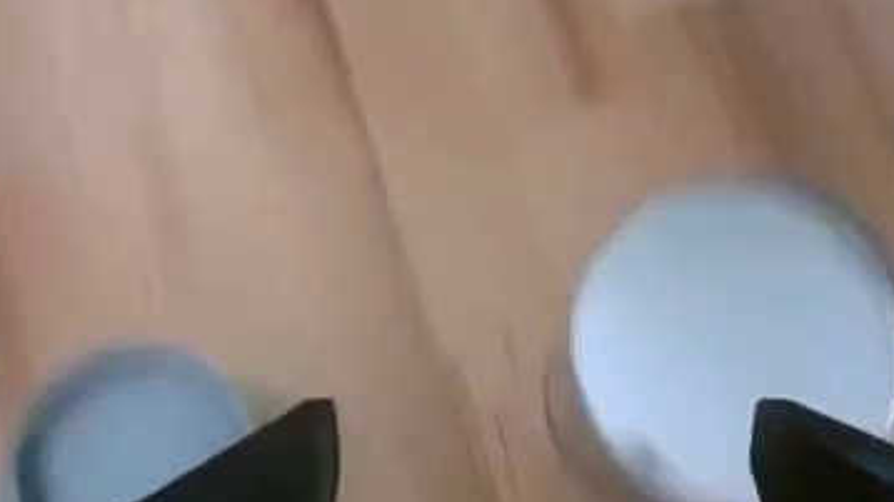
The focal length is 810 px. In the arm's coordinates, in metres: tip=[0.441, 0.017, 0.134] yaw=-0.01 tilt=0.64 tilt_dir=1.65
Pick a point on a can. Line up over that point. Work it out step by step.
Can: at (745, 300)
Where the gripper would land: (540, 478)
Gap right in the image ≈ 0.039 m
Gap up in the image ≈ 0.029 m
Image right, in the arm's axes = (cos(yaw), sin(yaw)) = (cos(-0.01), sin(-0.01)) = (1.000, -0.010)
Image up, in the arm's axes = (-sin(yaw), cos(yaw)) = (0.010, 1.000)
Move = gap right × image right + gap up × image up = 0.039 × (1.000, -0.010) + 0.029 × (0.010, 1.000) = (0.039, 0.029) m
Target = tip + move = (0.441, 0.017) + (0.039, 0.029) = (0.480, 0.046) m
Length of the move = √(0.039² + 0.029²) = 0.049 m
Lined up before moving (within 0.02 m)? 0.049 ≥ 0.02, so no
